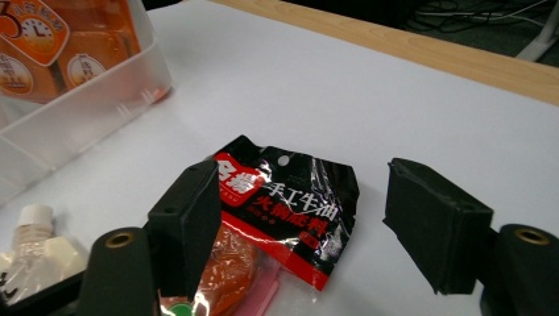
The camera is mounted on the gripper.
How far does the spot at (415, 231) sit from the spot at (34, 206) in metres?
0.234m
the camera and the spot at (365, 62) more than 0.58m apart?
No
So how far away from us is the spot at (45, 77) in this picture in metres?
0.256m
Taking depth into account, what's the distance between the spot at (462, 270) and the spot at (526, 157) in metres?
0.148m
Is the separation between the spot at (415, 231) and the camera under 0.14m?
Yes
how far away is the spot at (34, 206) from the camera in this shot
Measure in metres.
0.194m
I want to know how far the spot at (526, 157) is from the camera. Measure in metres.
0.171m
Has the spot at (251, 73) got more than 0.46m of space between it and the camera?
No
